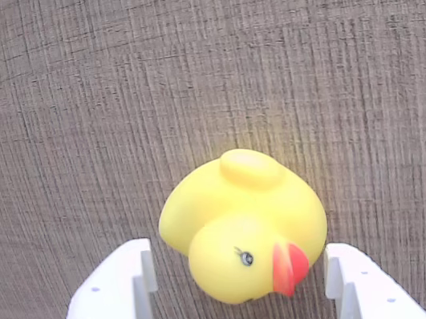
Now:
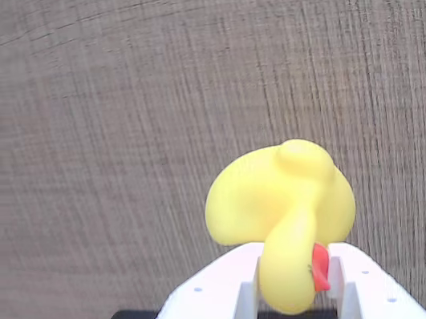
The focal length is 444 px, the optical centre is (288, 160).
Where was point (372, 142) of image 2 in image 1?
[370, 208]
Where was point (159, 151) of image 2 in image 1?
[116, 210]
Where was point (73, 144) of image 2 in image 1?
[28, 193]
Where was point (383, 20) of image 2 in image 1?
[387, 52]
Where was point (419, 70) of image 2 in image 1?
out of view
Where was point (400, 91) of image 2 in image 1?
[408, 145]
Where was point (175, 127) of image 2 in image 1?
[132, 182]
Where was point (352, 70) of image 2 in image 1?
[346, 117]
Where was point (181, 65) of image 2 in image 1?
[137, 108]
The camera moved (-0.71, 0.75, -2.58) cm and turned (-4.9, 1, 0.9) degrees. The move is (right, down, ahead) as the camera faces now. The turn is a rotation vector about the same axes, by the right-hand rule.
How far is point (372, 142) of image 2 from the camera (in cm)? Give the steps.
Match in image 1: (370, 208)
Lens distortion: small
Corrected for the turn = (370, 208) rotated by (4.9, -1, -0.9) degrees = (362, 169)
Parallax in y = 169 - 142 = 27 px
Pixels from centre = 169 - 160 = 9 px
Depth = (focal length * move down - pixels from centre * move ahead) / parallax = (444 * 0.75 - 9 * (-2.58)) / 27 = (333 - (-23.22)) / 27 = 356.22 / 27 = 13.2 cm
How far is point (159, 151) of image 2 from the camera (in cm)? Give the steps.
Match in image 1: (116, 210)
Lens distortion: too large to triangulate
Estimated depth: about 13.6 cm
